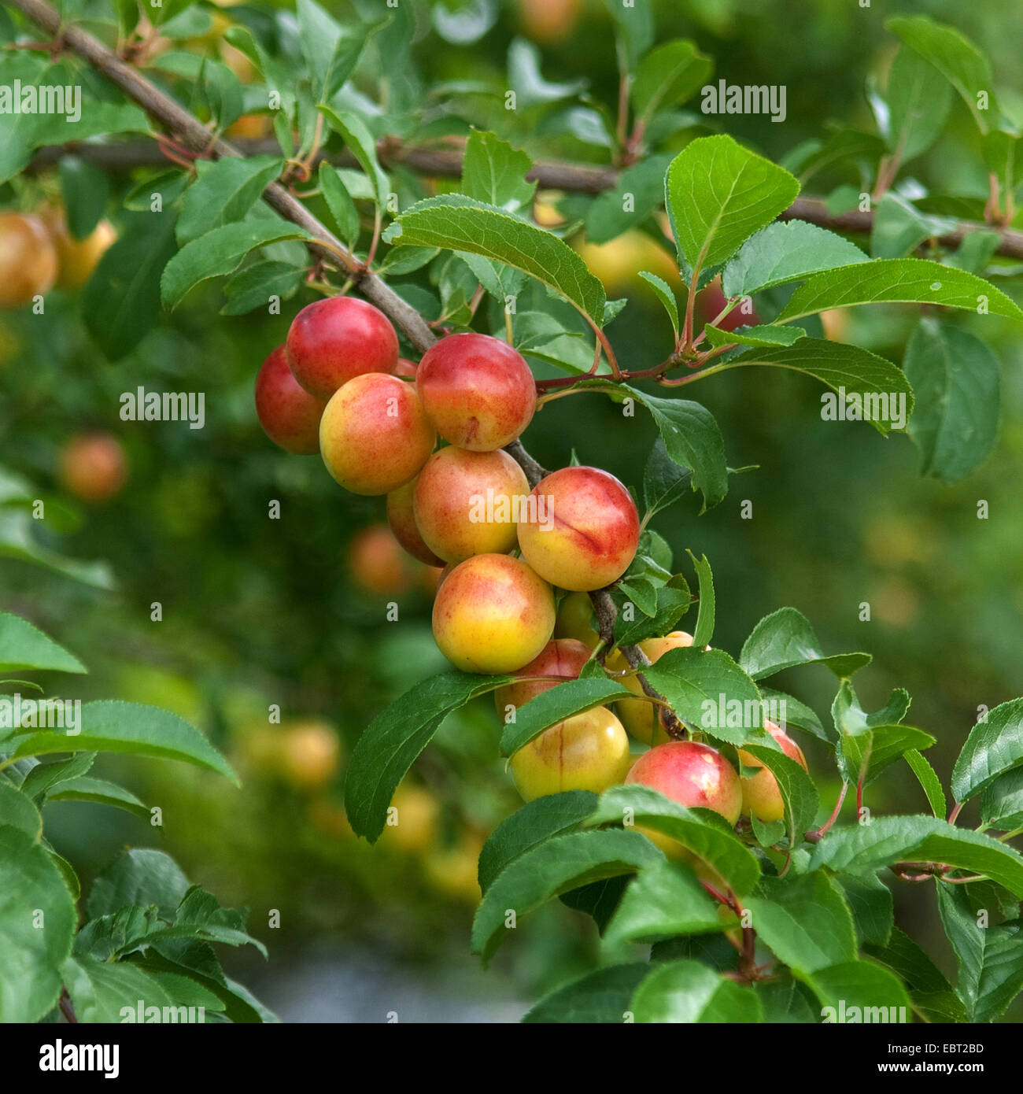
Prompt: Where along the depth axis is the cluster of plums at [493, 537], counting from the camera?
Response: 44.1 cm

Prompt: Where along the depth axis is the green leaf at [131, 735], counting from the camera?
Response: 36.6 cm

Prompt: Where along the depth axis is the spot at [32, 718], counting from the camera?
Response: 38.1 cm

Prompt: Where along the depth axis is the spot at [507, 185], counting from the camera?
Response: 48.0 cm

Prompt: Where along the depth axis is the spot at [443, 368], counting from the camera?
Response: 42.5 cm

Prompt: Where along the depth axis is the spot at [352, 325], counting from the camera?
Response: 45.0 cm

